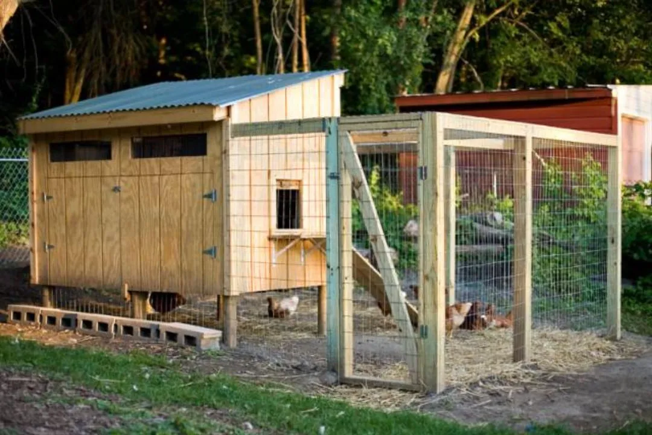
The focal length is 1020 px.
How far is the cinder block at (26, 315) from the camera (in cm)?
1086.7
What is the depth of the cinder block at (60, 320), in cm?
1051.6
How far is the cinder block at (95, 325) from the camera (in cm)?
1014.8
